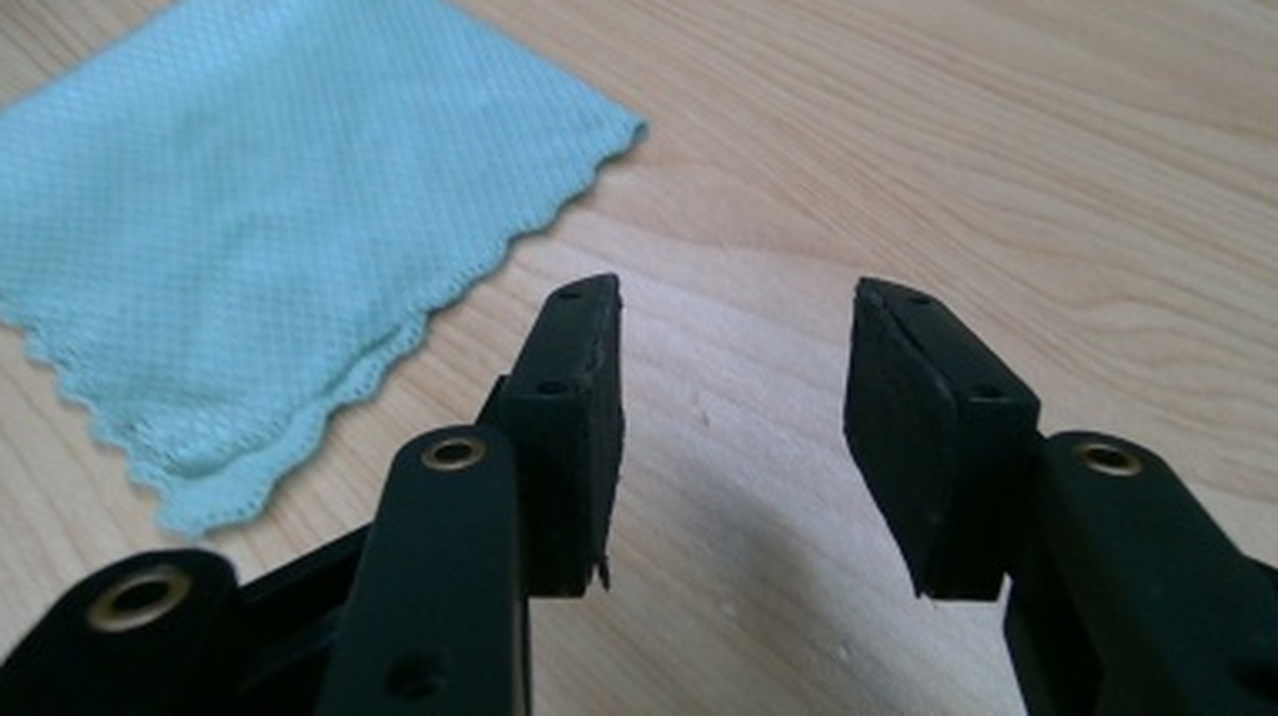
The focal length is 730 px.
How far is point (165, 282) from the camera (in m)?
0.158
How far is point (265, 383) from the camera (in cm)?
14.5
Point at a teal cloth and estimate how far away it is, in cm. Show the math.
Position in the image: (262, 185)
Opposite edges: (59, 376), (441, 0)
Apparent size = sqrt((441 - 59)^2 + (376 - 0)^2) = 536 px
Physical size: about 13.0 cm
Distance = focal length * physical size / apparent size = 730 * 13.0 / 536 = 17.7 cm
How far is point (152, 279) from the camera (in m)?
0.158
